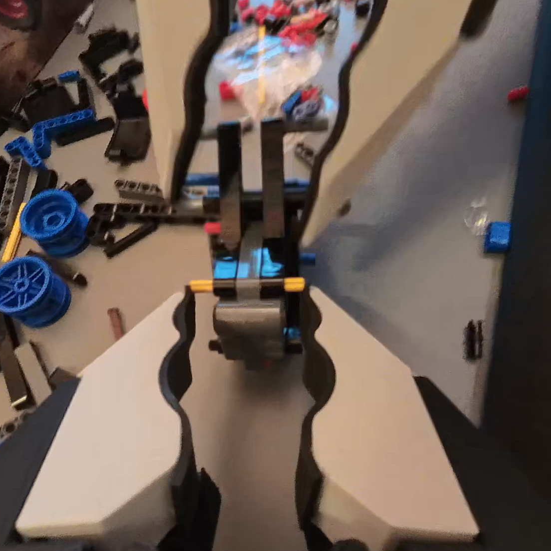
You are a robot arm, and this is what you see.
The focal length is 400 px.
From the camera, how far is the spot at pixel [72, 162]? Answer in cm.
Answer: Approx. 25.0 centimetres
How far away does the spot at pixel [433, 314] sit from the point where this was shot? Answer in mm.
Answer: Approx. 182 millimetres
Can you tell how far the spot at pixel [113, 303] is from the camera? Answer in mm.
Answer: Approx. 196 millimetres
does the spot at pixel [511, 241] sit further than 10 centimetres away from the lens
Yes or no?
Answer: Yes
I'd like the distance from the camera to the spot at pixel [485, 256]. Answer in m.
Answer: Approx. 0.196 metres
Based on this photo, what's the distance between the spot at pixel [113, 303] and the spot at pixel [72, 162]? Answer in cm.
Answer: Approx. 10.7 centimetres
